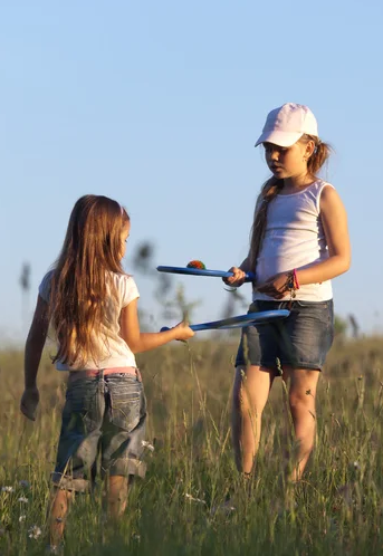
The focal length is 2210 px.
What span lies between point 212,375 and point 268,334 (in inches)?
381

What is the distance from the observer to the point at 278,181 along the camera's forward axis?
410 inches

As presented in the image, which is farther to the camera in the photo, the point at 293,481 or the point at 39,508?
the point at 39,508

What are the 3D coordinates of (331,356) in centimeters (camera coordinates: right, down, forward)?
(136, 77, 2143)

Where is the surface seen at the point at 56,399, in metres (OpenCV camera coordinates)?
(-0.96, 0.86, 15.73)

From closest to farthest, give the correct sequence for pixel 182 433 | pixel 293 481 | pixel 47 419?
pixel 293 481 < pixel 182 433 < pixel 47 419

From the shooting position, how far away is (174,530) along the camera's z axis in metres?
7.27

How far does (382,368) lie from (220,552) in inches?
479

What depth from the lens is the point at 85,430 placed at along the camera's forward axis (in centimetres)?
833

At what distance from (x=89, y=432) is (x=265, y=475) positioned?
0.77m

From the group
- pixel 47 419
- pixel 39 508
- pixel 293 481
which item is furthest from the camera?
pixel 47 419

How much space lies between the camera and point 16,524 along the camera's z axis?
8831 mm

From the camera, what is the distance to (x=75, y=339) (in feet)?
28.8

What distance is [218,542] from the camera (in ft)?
23.3

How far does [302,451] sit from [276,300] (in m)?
0.69

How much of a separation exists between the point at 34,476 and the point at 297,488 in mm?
1426

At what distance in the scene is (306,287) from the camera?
387 inches

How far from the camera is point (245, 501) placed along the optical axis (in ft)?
27.0

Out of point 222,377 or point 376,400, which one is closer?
point 376,400

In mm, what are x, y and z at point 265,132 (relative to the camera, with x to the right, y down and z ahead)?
(335, -662, 10028)

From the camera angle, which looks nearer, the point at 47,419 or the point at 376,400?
the point at 376,400

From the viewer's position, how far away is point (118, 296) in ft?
28.9

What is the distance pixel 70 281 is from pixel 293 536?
71.9 inches
